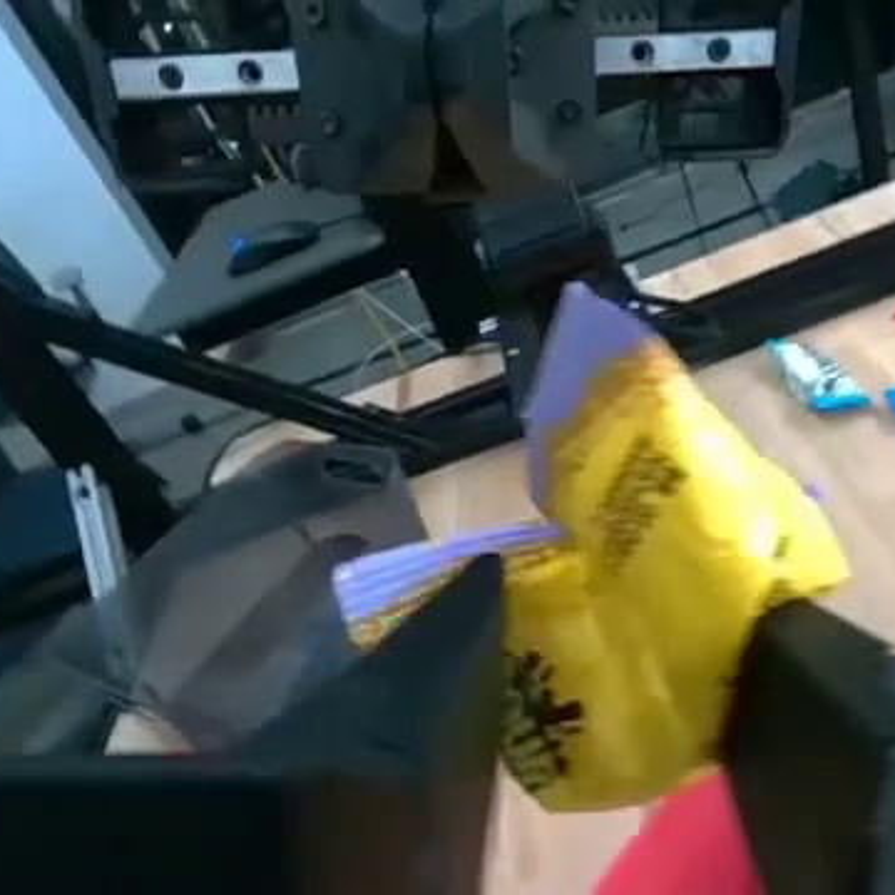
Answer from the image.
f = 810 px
Determine how far the end effector tips are from the yellow candy at pixel (657, 560). Reply in plain English.
Straight-line range from the fingertips to the yellow candy at pixel (657, 560): 22 mm.
